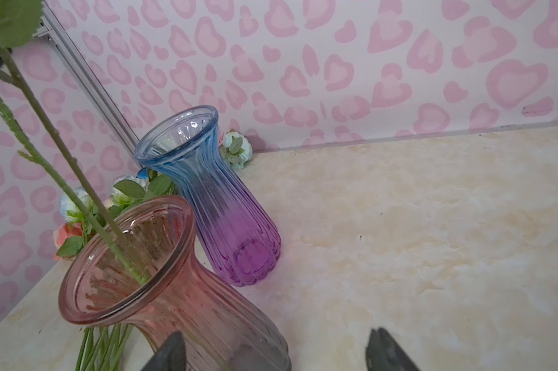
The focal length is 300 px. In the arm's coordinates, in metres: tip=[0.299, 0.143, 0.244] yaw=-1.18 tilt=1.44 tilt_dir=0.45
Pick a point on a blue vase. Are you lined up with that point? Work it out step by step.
Blue vase: pixel (216, 194)
Going straight down, the gripper lands: below the image
Offset right in the image ≈ -0.112 m
Offset up in the image ≈ 0.229 m
Image right, in the arm's axes = (cos(yaw), sin(yaw)) = (cos(-1.18), sin(-1.18)) = (0.381, -0.925)
Image up, in the arm's axes = (-sin(yaw), cos(yaw)) = (0.925, 0.381)
Move = offset right × image right + offset up × image up = -0.112 × (0.381, -0.925) + 0.229 × (0.925, 0.381) = (0.169, 0.191) m
Target = tip + move = (0.299, 0.143) + (0.169, 0.191) = (0.468, 0.334) m
Distance to move = √(0.169² + 0.191²) = 0.255 m
Lined up (within 0.02 m)? 0.255 ≥ 0.02, so no
